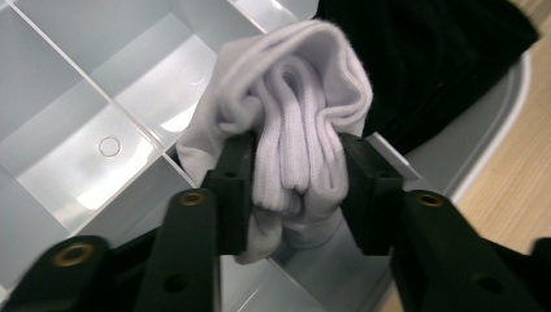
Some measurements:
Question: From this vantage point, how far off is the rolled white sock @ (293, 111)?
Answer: Estimated at 8.8 centimetres.

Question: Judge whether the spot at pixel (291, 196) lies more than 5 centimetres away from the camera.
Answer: Yep

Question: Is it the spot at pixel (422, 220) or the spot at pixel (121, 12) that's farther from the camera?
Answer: I think the spot at pixel (121, 12).

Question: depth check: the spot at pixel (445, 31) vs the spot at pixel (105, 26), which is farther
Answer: My answer is the spot at pixel (105, 26).

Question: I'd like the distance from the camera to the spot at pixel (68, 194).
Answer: 14.2 centimetres from the camera.

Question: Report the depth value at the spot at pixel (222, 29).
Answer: Around 14.5 centimetres.

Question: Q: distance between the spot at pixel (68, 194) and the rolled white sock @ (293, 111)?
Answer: That's roughly 12.8 centimetres.

